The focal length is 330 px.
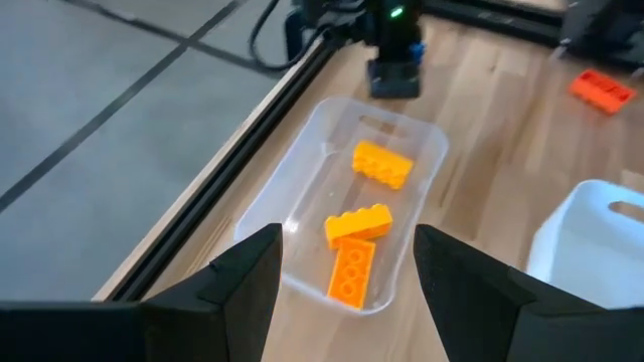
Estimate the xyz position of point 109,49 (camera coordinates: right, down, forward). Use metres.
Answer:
(-1.278, -0.799, 1.916)

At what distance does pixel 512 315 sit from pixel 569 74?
1.831ft

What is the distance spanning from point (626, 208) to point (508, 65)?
0.275 m

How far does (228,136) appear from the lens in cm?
153.9

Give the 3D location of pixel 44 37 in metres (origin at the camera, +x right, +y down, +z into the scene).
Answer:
(-1.710, -0.897, 1.974)

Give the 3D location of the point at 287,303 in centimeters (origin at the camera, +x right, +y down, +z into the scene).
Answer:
(-3.6, 11.6, 31.8)

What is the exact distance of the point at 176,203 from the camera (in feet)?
1.235

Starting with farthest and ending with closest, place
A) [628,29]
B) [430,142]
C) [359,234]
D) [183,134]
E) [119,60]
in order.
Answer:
1. [119,60]
2. [183,134]
3. [628,29]
4. [430,142]
5. [359,234]

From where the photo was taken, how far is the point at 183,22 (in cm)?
204.3

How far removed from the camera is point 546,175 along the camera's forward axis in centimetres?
38.7

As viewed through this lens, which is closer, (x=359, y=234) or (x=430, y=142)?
(x=359, y=234)

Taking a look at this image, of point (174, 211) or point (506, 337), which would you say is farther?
point (174, 211)

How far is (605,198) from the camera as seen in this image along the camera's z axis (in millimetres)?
296

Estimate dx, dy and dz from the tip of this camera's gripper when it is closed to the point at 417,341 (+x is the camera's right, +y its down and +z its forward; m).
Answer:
(0.075, 0.125, 0.188)

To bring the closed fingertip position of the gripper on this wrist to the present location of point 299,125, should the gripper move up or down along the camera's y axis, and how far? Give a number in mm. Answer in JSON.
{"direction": "up", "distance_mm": 98}

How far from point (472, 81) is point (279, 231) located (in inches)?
18.45

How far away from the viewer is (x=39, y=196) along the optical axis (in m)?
1.400

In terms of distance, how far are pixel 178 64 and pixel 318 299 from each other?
1887 mm

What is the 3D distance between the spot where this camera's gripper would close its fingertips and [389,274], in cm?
23.9

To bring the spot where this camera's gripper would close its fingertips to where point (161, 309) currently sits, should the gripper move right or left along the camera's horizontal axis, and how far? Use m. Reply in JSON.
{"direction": "left", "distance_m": 0.029}

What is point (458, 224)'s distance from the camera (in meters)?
0.357

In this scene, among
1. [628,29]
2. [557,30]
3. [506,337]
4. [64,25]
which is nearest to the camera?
[506,337]

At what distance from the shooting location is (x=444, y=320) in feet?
0.287

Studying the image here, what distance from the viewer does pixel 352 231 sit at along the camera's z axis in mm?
320

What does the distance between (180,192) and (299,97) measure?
1.094 metres

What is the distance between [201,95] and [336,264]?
5.325ft

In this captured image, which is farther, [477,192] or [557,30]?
[557,30]
